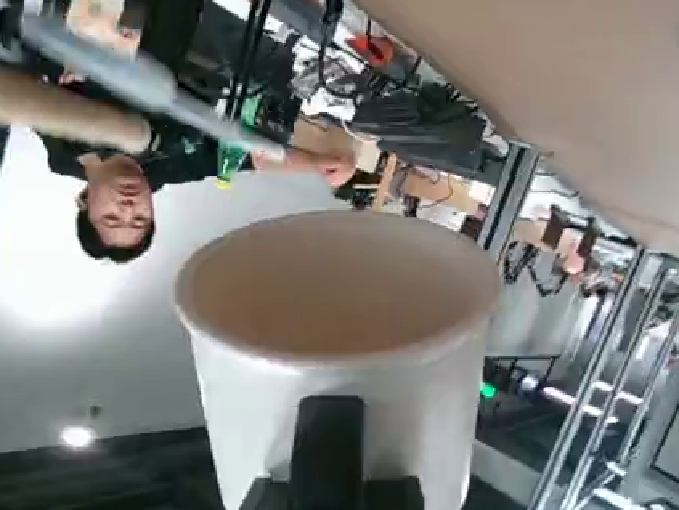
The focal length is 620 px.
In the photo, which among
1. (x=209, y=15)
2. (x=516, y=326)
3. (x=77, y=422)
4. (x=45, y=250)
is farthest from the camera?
(x=516, y=326)

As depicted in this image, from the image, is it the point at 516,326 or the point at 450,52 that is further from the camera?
the point at 516,326

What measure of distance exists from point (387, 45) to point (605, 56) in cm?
26.5

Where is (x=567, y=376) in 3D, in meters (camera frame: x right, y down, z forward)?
(3.119, 1.656, 8.205)

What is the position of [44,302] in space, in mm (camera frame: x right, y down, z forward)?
(-1909, 315, 4115)

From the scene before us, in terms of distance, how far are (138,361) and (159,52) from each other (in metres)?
4.937

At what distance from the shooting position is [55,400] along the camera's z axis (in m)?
4.449

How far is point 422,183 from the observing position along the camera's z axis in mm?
2058

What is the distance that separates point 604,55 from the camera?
483 mm

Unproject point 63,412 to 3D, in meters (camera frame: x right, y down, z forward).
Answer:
(-2.006, 1.157, 4.538)

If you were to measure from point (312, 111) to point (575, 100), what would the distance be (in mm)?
731

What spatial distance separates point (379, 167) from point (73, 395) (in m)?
3.664

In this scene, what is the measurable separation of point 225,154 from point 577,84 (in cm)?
89.7

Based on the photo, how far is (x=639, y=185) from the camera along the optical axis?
0.959 m

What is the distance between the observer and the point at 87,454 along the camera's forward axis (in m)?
4.689

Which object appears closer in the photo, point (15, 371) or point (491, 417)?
point (15, 371)

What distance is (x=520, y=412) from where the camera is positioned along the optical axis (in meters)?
8.029

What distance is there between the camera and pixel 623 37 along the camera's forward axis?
1.443 ft

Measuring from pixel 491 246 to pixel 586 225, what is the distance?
3.119 ft

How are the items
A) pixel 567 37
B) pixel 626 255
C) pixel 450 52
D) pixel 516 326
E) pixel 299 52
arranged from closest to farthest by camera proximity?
pixel 567 37 < pixel 450 52 < pixel 299 52 < pixel 626 255 < pixel 516 326

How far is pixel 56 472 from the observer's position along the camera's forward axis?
14.389ft

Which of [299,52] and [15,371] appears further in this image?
[15,371]

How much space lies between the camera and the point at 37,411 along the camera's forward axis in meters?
4.373
